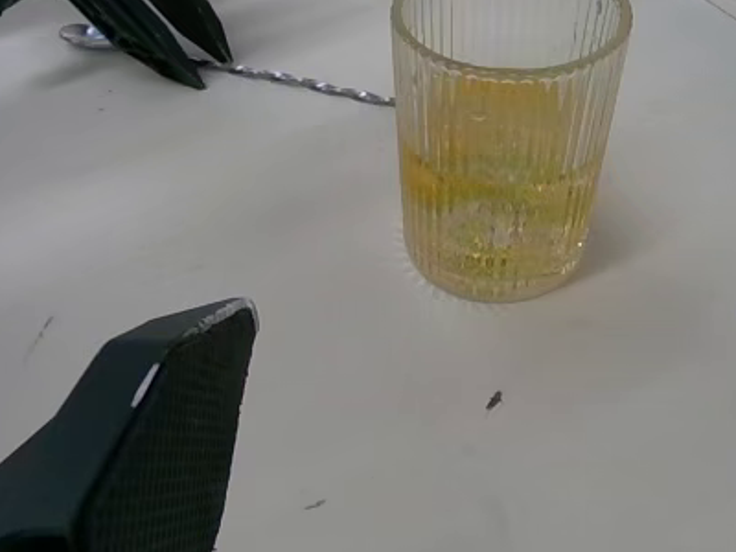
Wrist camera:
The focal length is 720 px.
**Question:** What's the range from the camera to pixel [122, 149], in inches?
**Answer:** 12.2

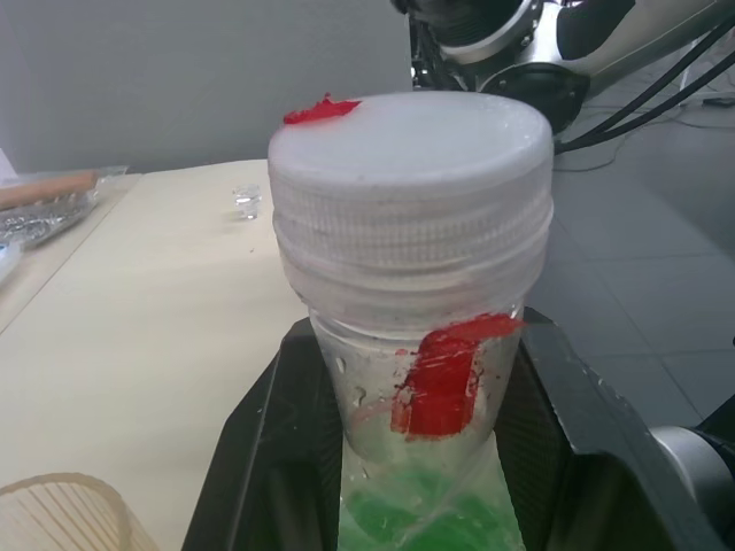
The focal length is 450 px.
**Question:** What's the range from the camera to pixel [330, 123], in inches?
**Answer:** 2.5

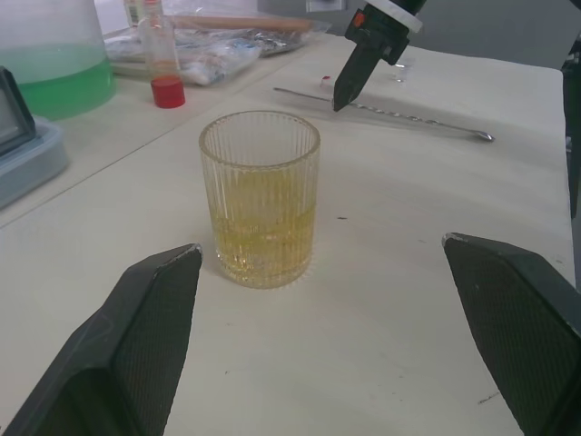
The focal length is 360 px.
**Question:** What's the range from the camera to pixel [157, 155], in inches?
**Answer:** 14.1

